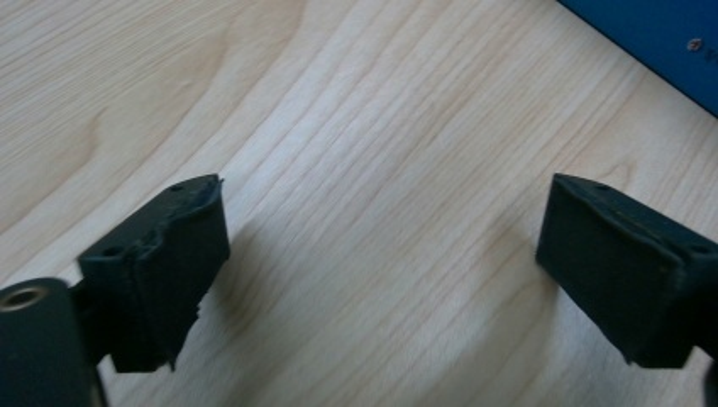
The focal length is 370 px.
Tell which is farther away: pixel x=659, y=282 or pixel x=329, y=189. pixel x=329, y=189
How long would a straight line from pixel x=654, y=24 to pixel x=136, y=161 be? 0.169 metres
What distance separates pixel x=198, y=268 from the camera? 0.076 metres
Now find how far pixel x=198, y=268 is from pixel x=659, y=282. 0.085 metres
